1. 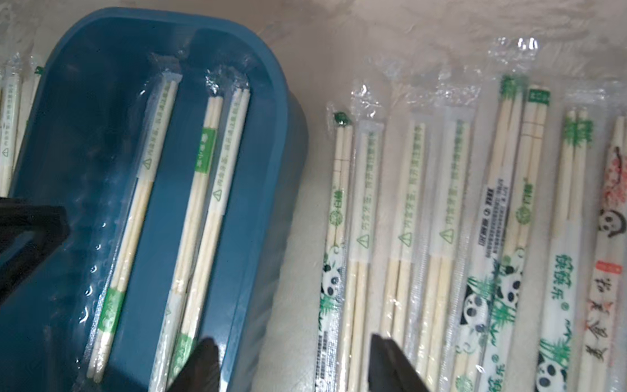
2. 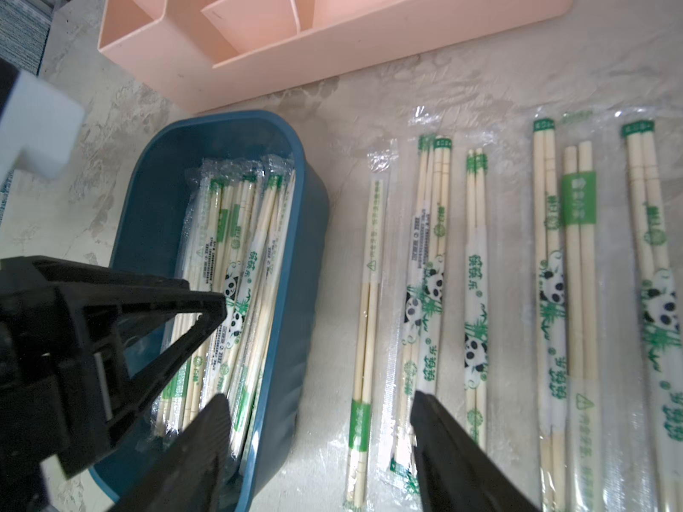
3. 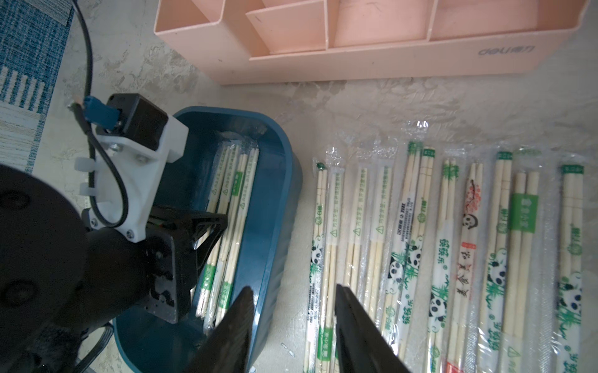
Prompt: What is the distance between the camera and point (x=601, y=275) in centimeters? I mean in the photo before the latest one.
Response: 16.0 centimeters

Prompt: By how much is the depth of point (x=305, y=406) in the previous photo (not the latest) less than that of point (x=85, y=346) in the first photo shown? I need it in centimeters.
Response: 6.2 centimeters

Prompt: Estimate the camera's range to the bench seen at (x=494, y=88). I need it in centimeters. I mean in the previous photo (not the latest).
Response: 19.5 centimeters

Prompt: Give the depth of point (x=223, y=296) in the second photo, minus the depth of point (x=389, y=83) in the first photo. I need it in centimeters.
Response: -4.7 centimeters

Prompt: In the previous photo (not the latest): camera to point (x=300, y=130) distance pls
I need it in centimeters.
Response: 24.9 centimeters

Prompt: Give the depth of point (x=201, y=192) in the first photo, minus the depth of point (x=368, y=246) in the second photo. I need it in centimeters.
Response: 4.2 centimeters

